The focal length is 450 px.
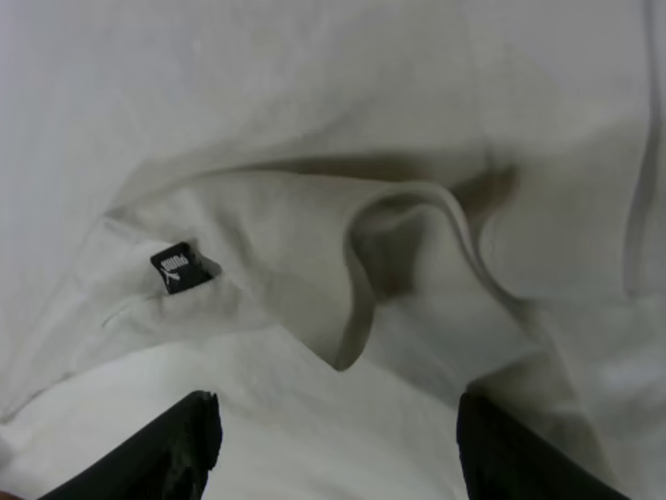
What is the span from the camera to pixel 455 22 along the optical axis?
0.255 ft

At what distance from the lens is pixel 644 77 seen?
6.6 centimetres

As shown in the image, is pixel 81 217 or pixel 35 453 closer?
pixel 81 217

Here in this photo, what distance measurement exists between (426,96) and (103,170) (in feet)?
0.375

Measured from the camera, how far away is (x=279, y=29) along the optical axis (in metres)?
0.097

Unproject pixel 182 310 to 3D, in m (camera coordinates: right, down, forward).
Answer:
(-0.047, 0.019, 0.143)

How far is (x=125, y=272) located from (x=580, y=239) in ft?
0.464

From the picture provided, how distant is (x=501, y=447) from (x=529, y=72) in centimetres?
6.2

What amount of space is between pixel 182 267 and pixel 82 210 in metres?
0.066

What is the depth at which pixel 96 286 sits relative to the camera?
175 millimetres

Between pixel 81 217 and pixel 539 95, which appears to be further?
pixel 81 217

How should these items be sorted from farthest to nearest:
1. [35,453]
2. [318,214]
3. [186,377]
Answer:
1. [35,453]
2. [186,377]
3. [318,214]

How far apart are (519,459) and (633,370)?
0.031 m

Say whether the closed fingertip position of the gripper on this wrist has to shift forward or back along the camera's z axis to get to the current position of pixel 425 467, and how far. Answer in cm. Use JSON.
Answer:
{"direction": "forward", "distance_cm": 1.9}

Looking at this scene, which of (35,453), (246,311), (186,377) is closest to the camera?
(246,311)

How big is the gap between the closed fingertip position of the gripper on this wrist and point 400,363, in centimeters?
2.1

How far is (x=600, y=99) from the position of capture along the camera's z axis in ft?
0.229

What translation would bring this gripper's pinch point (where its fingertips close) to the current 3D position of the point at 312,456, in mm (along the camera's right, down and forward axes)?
(-7, 29, 43)

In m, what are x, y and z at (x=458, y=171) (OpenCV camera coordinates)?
(0.024, -0.015, 0.086)

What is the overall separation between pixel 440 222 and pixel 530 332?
0.091 feet

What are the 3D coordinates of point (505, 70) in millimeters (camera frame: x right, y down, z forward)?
(29, -31, 76)

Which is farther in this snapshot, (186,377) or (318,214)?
(186,377)

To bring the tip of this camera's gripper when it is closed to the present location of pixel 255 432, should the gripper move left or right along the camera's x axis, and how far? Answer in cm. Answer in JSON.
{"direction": "left", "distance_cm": 2.7}

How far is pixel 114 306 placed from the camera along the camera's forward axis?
6.70 inches

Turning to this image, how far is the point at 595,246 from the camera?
7.6 cm

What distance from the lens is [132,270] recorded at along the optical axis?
0.155m

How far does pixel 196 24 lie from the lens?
4.28 inches
